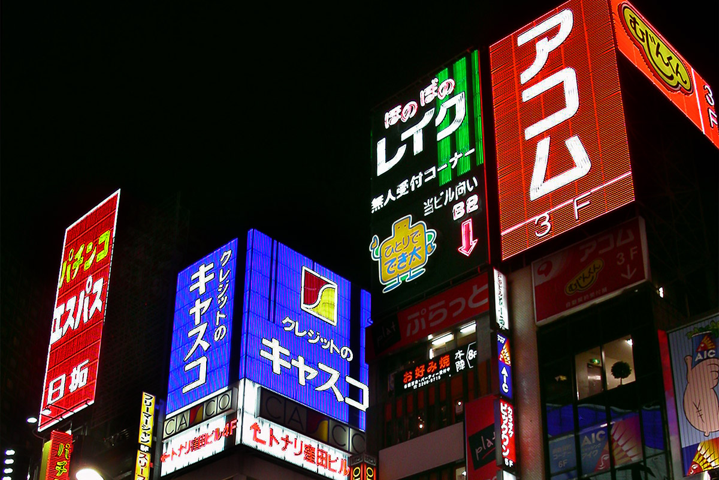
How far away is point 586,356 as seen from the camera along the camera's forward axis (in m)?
28.4

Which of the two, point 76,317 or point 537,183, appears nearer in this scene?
point 537,183

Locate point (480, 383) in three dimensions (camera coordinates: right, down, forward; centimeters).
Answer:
(404, 478, 3055)

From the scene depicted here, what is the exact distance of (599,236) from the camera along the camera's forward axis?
2959 cm

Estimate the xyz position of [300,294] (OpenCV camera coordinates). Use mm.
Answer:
(-3064, 2846, 47594)

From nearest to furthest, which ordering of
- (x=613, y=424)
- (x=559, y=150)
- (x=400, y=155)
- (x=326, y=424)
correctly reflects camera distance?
(x=613, y=424)
(x=559, y=150)
(x=400, y=155)
(x=326, y=424)

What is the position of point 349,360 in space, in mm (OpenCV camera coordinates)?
(-550, 6306, 48125)

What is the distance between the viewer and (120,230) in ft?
188

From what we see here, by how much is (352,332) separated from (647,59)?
2210 centimetres

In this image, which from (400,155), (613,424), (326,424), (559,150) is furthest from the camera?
(326,424)

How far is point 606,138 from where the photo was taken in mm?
30781

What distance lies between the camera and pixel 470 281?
1267 inches

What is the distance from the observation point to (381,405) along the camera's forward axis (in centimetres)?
3359

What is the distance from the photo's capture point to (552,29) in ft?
114

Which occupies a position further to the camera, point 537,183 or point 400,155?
point 400,155

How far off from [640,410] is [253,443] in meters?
21.1

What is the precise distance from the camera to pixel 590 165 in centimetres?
3084

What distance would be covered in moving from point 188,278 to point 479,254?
21.0 metres

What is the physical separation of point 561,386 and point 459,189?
30.6 ft

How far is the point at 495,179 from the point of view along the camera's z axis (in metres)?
35.0

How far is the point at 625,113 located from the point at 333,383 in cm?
2228

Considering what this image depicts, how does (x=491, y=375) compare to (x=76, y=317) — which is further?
(x=76, y=317)

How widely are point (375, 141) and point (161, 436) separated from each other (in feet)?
62.9
